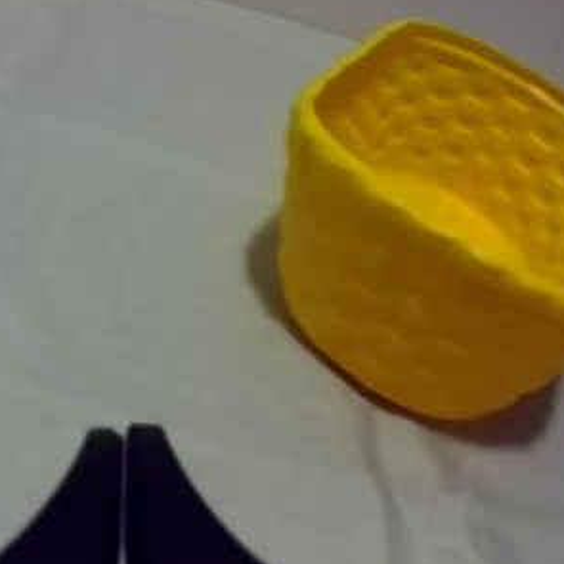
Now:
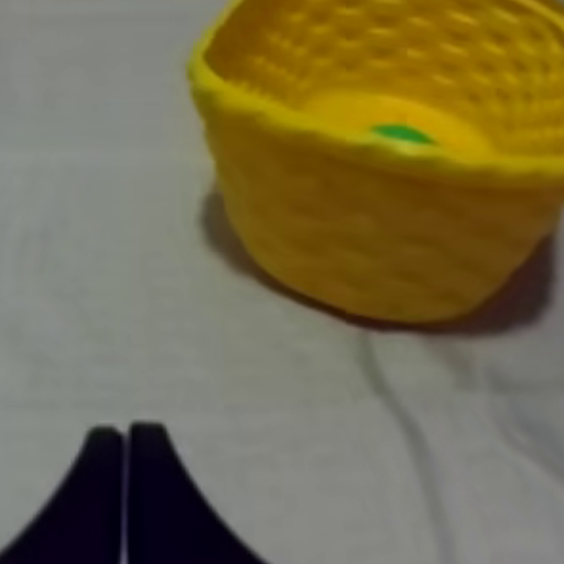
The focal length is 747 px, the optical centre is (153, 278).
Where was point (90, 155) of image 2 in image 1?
[156, 155]
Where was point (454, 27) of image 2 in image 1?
[528, 148]
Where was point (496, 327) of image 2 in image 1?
[489, 440]
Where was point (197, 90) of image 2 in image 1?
[297, 132]
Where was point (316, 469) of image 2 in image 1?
[295, 522]
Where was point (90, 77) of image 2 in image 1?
[173, 80]
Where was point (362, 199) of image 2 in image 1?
[419, 284]
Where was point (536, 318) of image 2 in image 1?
[527, 443]
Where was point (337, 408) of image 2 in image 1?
[329, 470]
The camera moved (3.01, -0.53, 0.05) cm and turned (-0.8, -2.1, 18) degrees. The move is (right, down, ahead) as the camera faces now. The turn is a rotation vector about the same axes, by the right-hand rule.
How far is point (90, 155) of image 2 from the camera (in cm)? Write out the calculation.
Same point in image 1: (156, 155)
Lens distortion: small
Without the rotation = (156, 155) rotated by (0.8, 2.1, -18) degrees = (143, 145)
Parallax in x = 143 − 90 = 53 px
Pixels from centre = 143 − 153 = -10 px
Depth = (focal length × move right − pixels from centre × move ahead) ÷ parallax = (747 × 3.01 − (-10) × 0.05) ÷ 53 = (2248.47 − (-0.5)) ÷ 53 = 2248.97 ÷ 53 = 42.4 cm
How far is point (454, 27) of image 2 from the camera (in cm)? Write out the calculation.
Same point in image 1: (528, 148)
Lens distortion: too large to triangulate
Depth by eye ≈ 40.1 cm
